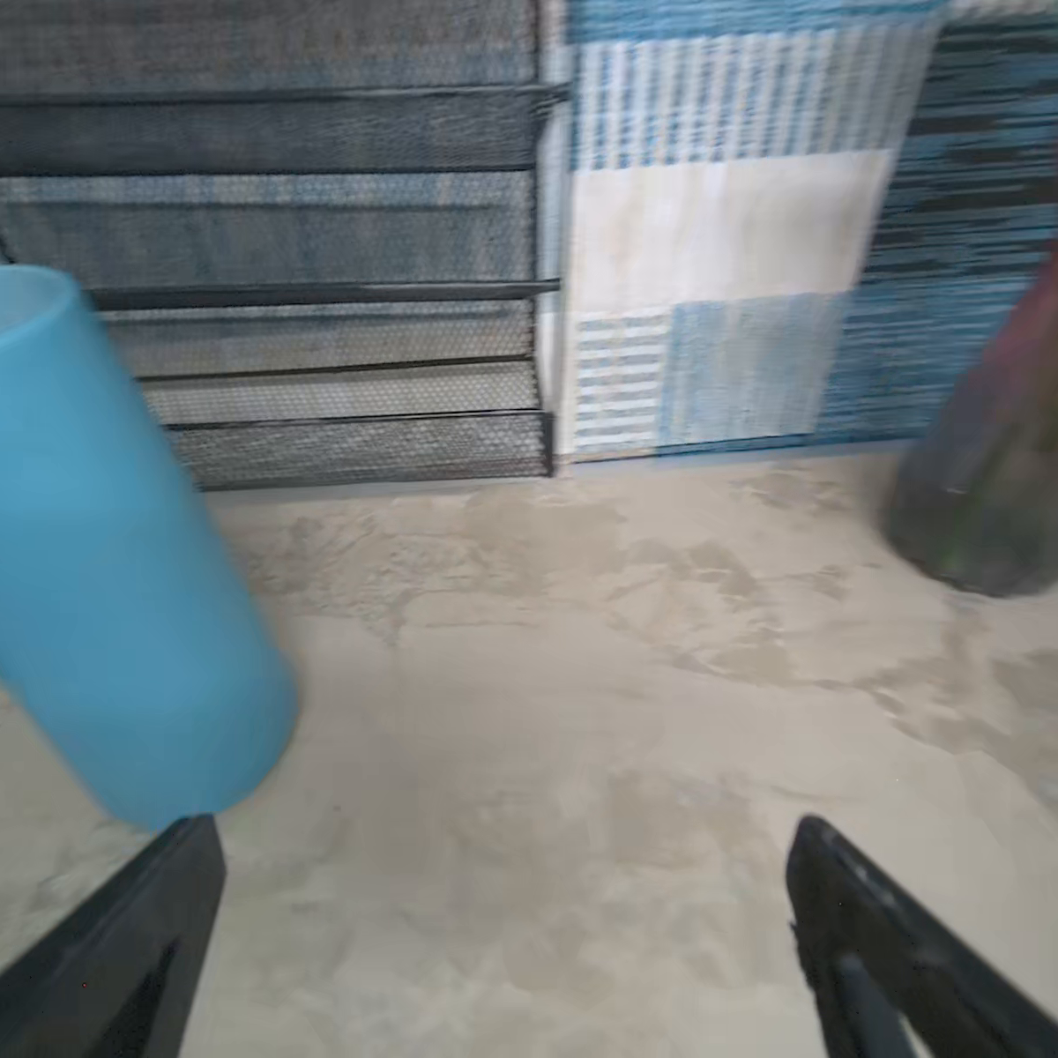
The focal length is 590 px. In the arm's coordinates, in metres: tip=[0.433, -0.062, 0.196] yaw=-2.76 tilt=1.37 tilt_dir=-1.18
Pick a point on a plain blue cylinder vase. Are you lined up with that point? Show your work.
Plain blue cylinder vase: pixel (42, 549)
Spot straight below the gripper: below the picture
Offset right in the picture: about -0.138 m
Offset up in the picture: about 0.094 m
Picture right, in the arm's axes = (cos(yaw), sin(yaw)) = (cos(-2.76), sin(-2.76)) = (-0.928, -0.372)
Picture up, in the arm's axes = (-sin(yaw), cos(yaw)) = (0.372, -0.928)
Move = offset right * picture right + offset up * picture up = -0.138 * (-0.928, -0.372) + 0.094 * (0.372, -0.928) = (0.163, -0.036) m
New position = tip + move = (0.433, -0.062) + (0.163, -0.036) = (0.596, -0.098) m
Length of the move = sqrt(0.163^2 + (-0.036)^2) = 0.167 m
Lined up (within 0.02 m)? 0.167 >= 0.02, so no
